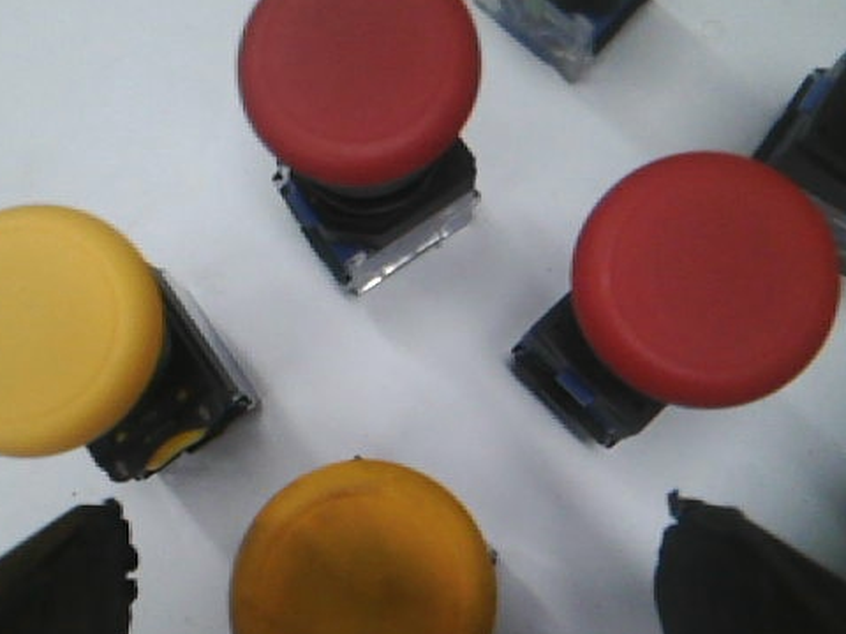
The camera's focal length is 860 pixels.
**what sideways direction should the red button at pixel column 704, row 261 move in to be centred in the image horizontally?**
Left

**Is the width of the red button under 0.8 inches?**
No

